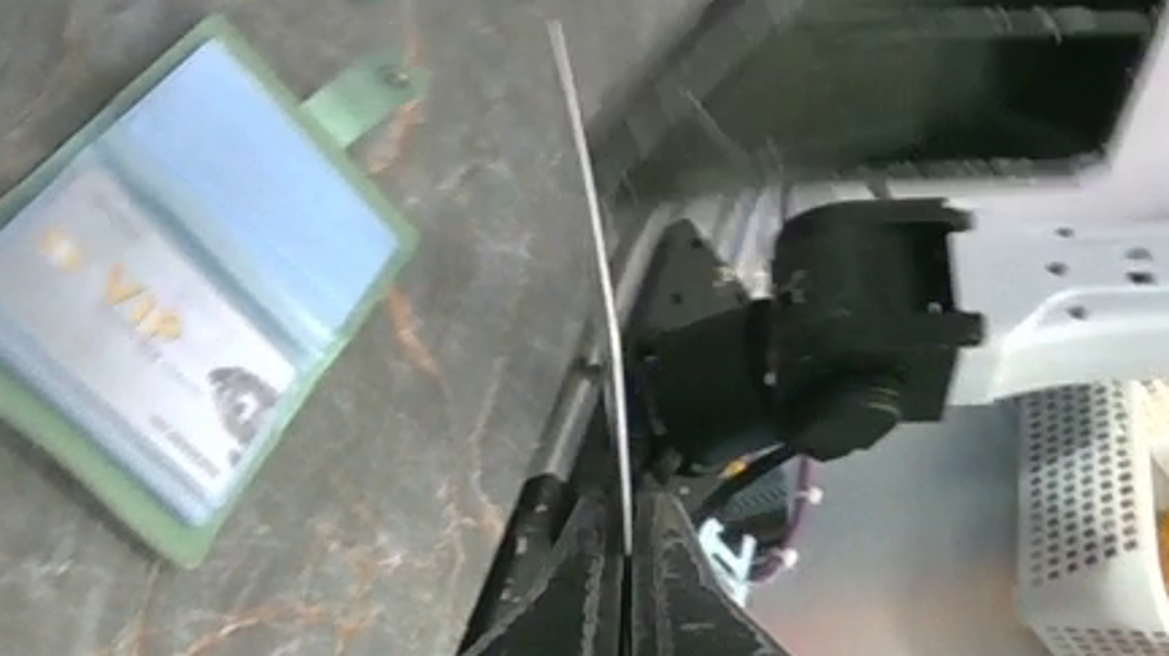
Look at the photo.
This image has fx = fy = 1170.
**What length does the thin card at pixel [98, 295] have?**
9.0 cm.

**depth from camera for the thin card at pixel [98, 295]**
32.1 cm.

